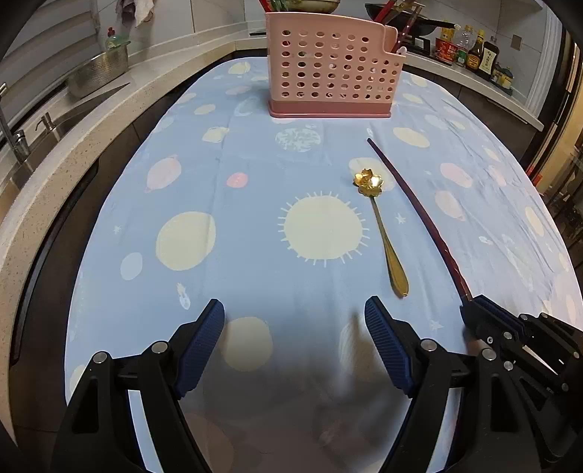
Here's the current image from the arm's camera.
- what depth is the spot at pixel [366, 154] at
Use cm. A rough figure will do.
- roughly 23 centimetres
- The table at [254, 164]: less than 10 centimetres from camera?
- no
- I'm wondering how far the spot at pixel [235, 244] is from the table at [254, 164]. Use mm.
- roughly 92 millimetres
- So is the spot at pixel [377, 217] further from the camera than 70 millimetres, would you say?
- yes
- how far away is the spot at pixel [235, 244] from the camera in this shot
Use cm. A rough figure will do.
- roughly 17 centimetres
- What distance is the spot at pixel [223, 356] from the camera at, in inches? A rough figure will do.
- roughly 5 inches
